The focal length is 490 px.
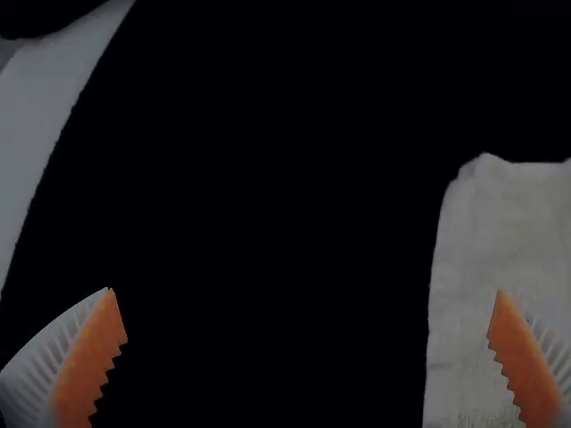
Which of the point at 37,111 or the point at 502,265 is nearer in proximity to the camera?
the point at 502,265

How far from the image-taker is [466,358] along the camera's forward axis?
238 millimetres

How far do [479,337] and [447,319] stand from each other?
21 mm

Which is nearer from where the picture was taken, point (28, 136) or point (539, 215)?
point (539, 215)

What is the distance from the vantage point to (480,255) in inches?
10.68

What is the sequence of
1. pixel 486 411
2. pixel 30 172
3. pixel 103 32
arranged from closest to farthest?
pixel 486 411
pixel 30 172
pixel 103 32

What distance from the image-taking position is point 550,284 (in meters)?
0.255

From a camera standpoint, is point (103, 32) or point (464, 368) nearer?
point (464, 368)

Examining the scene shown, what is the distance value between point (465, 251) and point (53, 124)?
0.388 metres

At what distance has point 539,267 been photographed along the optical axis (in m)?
0.261

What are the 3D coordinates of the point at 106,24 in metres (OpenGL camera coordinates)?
(-0.266, 0.258, -0.537)

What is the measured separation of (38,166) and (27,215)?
0.063 m

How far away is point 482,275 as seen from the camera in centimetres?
26.4

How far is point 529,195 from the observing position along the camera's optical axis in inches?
11.45

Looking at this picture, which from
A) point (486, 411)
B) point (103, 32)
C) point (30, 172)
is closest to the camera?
point (486, 411)

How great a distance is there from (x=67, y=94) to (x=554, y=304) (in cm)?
47.8

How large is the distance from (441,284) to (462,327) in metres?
0.028

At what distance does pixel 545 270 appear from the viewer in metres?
0.260

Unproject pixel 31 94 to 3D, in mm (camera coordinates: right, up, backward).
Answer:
(-323, 149, -460)

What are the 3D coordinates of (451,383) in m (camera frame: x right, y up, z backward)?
(0.072, -0.083, -0.231)

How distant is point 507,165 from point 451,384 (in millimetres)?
155

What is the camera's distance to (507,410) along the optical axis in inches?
8.58

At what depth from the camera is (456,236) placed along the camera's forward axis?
0.279 m
